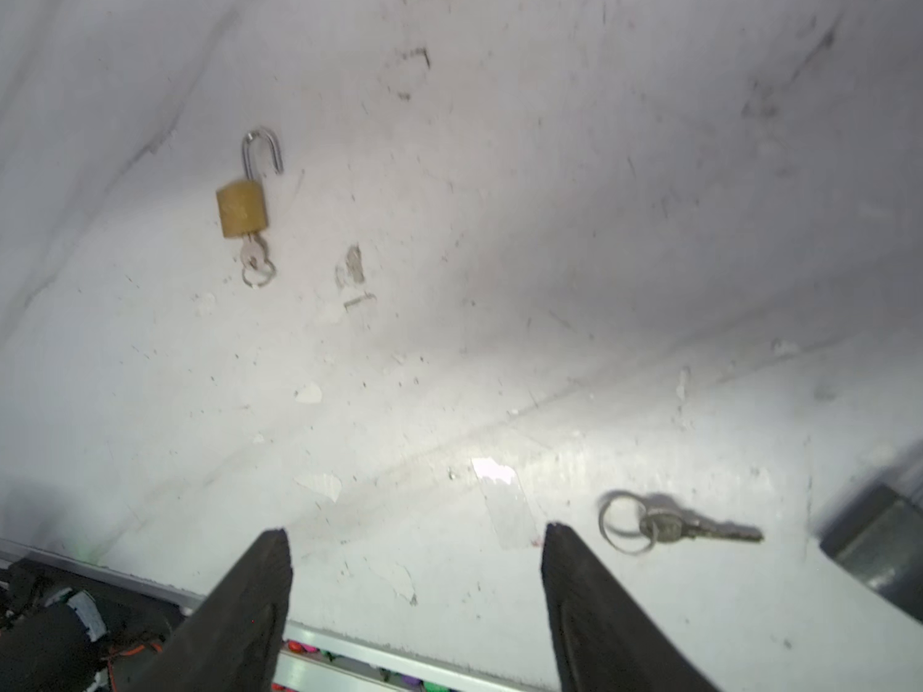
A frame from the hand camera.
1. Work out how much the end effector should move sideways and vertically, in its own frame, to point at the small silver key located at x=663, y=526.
0.099 m right, 0.055 m down
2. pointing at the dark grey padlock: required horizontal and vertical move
0.150 m right, 0.031 m down
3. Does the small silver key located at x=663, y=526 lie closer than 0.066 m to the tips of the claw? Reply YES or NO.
NO
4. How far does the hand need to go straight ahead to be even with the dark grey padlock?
0.020 m
